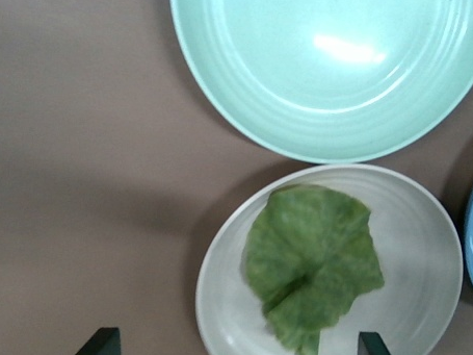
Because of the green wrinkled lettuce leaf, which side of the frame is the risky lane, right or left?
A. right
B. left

A

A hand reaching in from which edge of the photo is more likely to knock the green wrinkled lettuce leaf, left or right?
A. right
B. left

A

